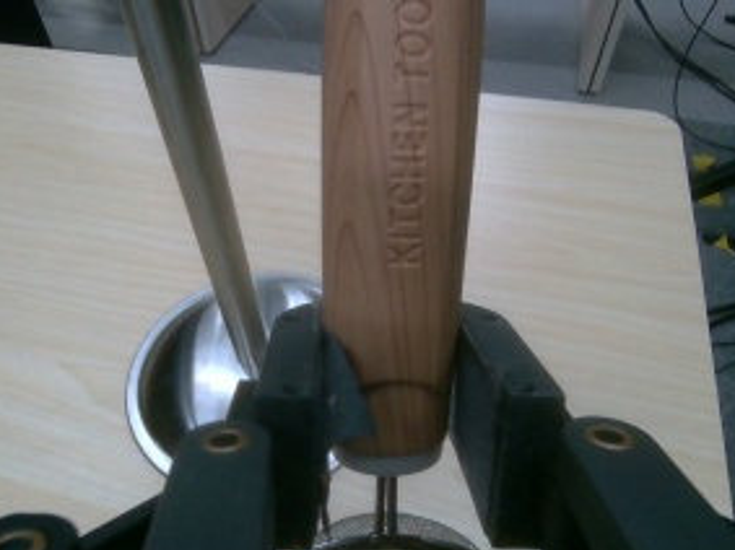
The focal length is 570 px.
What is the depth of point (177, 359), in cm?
32.2
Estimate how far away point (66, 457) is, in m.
0.297
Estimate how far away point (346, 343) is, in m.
0.092
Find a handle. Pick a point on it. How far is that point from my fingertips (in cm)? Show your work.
Where the fingertips would meet: pixel (378, 343), depth ≈ 11.2 cm
Handle: pixel (401, 45), depth ≈ 7.9 cm
Ahead = object depth − fingertip depth = 7.9 − 11.2 = -3.3 cm
Right of the fingertips ≈ 0.1 cm
Down from the fingertips ≈ -4.4 cm
Total distance = √(ahead² + right² + down²) = √((-3.3)² + 0.1² + (-4.4)²) = 5.5 cm
